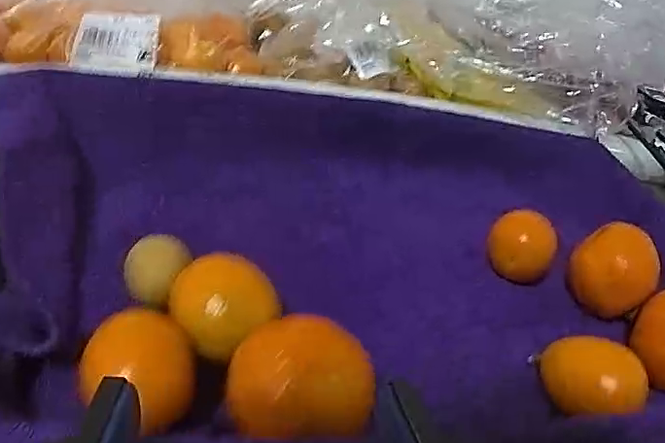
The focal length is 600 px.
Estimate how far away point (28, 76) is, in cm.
25.6
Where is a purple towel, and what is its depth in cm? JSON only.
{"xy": [327, 188], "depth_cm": 28.6}
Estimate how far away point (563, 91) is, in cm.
33.0
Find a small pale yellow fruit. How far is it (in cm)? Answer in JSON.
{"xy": [157, 268], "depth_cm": 19.4}
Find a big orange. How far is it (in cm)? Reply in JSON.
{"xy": [299, 378], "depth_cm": 15.1}
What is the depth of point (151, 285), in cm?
19.3
